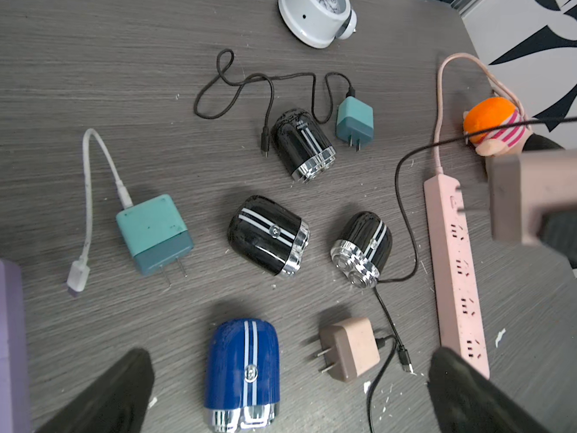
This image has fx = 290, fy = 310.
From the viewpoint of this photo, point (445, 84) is 51.6 cm away.
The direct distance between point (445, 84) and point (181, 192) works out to 49.8 cm.
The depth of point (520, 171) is 13.7 cm.
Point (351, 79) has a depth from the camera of 40.3 cm.
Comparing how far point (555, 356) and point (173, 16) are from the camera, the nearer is point (173, 16).
